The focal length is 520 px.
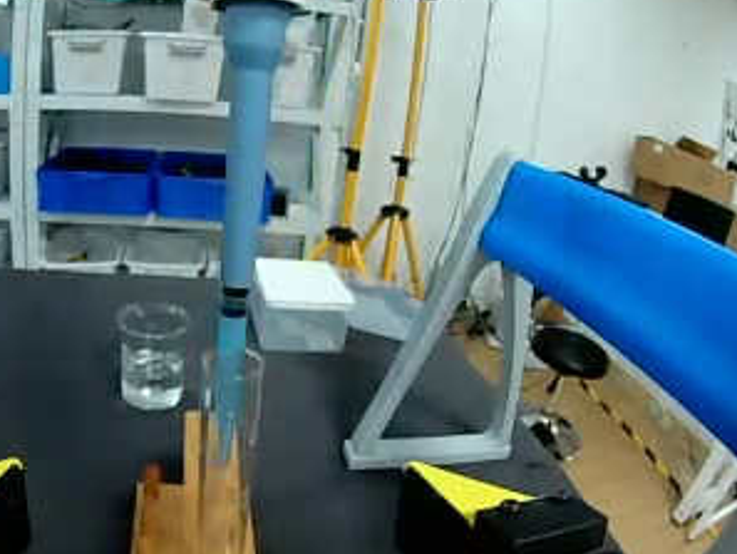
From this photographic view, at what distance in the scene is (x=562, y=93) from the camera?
275.1cm

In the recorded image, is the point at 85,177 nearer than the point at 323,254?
Yes

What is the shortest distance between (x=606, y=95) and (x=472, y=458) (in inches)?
120.11

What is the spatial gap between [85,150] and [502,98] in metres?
2.093

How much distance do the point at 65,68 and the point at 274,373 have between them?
154.4 centimetres

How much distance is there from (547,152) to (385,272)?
134.4cm

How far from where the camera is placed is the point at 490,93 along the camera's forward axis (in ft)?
8.536

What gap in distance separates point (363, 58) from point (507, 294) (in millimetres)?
1546

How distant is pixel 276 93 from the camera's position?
5.734 feet

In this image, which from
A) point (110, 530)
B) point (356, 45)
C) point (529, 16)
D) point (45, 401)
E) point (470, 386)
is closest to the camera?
point (110, 530)

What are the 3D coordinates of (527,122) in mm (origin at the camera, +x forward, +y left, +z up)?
(2737, -917, 826)

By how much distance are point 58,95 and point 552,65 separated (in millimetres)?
2486

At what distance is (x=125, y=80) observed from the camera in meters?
1.730

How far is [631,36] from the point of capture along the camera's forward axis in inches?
109.90

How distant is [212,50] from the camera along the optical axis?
60.67 inches

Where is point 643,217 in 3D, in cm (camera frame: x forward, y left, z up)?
(25.0, -14.9, 3.1)

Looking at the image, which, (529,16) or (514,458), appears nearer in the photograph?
(514,458)

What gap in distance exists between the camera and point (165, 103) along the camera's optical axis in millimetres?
1607

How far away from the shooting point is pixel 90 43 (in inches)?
57.73

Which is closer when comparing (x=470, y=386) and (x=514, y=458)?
(x=514, y=458)

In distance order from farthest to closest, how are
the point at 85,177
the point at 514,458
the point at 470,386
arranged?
the point at 85,177 > the point at 470,386 > the point at 514,458

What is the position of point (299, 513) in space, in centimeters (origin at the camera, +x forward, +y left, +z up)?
(36.4, 4.4, -17.7)

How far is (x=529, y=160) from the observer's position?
282.2cm
